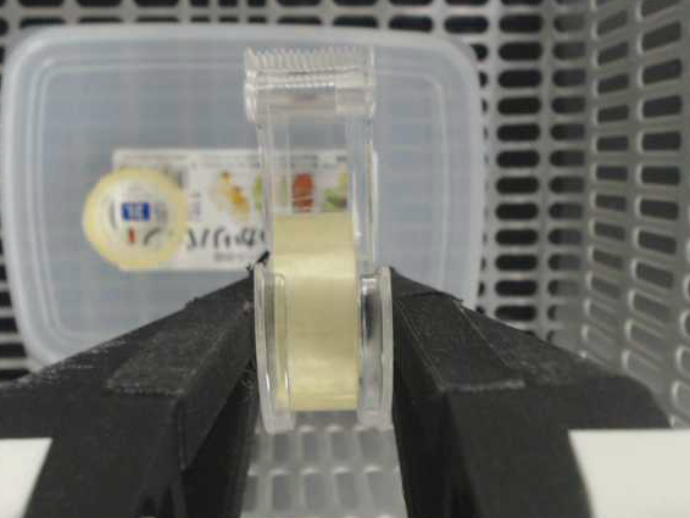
The surface at (596, 182) lies at roughly 405 mm from the camera.
The camera sees the surface at (550, 42) at a depth of 417 mm.
The estimated depth of the surface at (64, 46) from the camera is 327 mm.
Measured from the camera, the surface at (474, 112) is 343 mm away.
The surface at (78, 279) lies at a distance from the surface at (365, 42) of about 163 mm.
The surface at (78, 279) has a depth from the camera of 341 mm.
